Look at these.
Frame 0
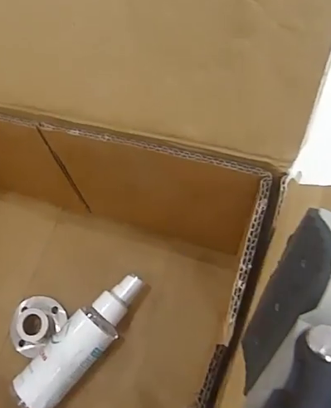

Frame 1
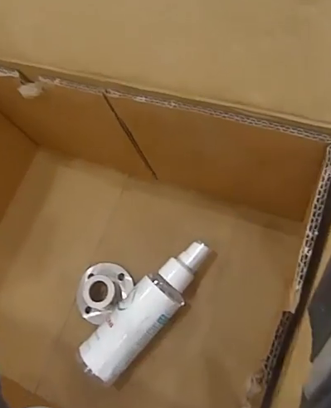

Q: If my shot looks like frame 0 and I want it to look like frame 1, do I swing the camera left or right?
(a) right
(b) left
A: (b)
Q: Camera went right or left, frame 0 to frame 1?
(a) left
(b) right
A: (a)
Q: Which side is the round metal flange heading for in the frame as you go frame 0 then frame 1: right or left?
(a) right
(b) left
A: (a)
